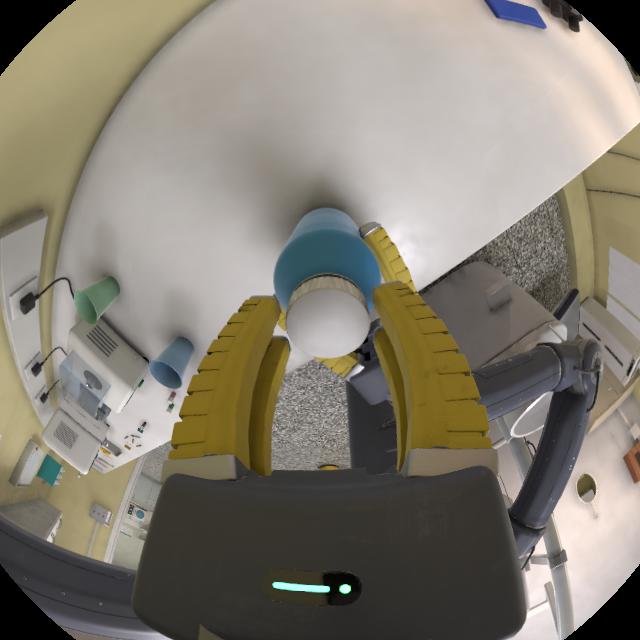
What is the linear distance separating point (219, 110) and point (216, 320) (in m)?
0.33

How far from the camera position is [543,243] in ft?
3.46

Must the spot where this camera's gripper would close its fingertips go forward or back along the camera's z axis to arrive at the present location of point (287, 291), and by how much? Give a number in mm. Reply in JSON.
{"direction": "forward", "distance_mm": 20}

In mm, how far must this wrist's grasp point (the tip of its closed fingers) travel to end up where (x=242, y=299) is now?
263

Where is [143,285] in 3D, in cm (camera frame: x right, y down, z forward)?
(-32.2, -6.3, 35.8)

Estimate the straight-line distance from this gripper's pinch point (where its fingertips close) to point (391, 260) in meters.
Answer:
0.08

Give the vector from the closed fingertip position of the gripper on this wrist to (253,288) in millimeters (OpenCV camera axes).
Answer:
(-108, -51, 215)

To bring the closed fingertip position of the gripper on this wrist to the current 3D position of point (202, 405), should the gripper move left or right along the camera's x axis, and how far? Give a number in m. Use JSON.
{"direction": "left", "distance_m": 0.046}

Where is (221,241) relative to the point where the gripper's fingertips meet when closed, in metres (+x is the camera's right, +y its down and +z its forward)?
(-0.148, -0.117, 0.173)

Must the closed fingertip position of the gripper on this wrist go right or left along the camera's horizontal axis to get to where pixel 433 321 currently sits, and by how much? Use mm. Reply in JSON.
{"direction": "right", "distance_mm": 44}

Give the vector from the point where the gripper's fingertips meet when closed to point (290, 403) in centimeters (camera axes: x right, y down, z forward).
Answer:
(-24.3, 67.0, 172.1)

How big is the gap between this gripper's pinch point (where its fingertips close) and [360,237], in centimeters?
8.1

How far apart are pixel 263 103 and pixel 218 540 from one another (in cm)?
37.2

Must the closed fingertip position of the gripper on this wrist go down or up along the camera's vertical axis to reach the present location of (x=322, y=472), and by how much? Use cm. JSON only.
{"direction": "down", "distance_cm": 3.6}

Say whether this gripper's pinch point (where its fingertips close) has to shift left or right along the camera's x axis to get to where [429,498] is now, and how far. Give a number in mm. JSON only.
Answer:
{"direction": "right", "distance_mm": 18}

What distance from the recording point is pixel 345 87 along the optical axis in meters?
0.20

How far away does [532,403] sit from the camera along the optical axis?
0.43 meters

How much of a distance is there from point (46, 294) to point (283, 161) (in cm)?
68.6

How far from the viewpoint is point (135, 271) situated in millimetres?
342

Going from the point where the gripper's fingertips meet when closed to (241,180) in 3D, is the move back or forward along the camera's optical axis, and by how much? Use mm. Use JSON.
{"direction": "forward", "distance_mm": 126}
